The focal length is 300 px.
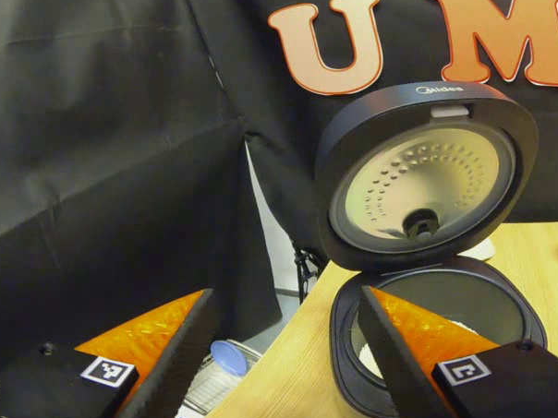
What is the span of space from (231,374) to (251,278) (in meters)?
0.553

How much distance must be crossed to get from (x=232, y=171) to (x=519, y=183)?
2.732ft

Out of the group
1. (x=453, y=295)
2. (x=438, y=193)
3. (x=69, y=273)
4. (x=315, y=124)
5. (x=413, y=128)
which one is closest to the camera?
(x=413, y=128)

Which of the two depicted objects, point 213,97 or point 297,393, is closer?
point 297,393

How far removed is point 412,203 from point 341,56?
0.559 metres

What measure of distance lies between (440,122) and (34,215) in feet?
2.001

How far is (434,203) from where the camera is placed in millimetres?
278

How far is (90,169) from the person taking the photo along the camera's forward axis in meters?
0.516

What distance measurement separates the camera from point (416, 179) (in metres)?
0.254

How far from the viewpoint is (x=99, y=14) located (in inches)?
19.15

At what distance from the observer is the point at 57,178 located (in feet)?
1.482

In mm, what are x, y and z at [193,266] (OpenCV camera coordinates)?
(-258, 202, 857)

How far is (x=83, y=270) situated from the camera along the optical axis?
0.502 m

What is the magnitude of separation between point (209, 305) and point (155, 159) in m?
0.617

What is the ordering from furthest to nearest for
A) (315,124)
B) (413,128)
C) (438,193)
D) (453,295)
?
(315,124), (453,295), (438,193), (413,128)

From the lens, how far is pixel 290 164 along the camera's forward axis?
100.7 cm

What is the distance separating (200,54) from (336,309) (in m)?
0.897

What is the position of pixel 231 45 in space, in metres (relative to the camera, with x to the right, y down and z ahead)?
(-0.156, -0.585, 0.795)

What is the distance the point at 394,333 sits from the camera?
0.103 m

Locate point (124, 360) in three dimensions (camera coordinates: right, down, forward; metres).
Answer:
(-0.053, 0.061, 0.079)

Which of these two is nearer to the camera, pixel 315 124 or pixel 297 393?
pixel 297 393

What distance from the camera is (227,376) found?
1.150 metres

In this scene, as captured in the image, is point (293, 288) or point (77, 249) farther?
point (293, 288)
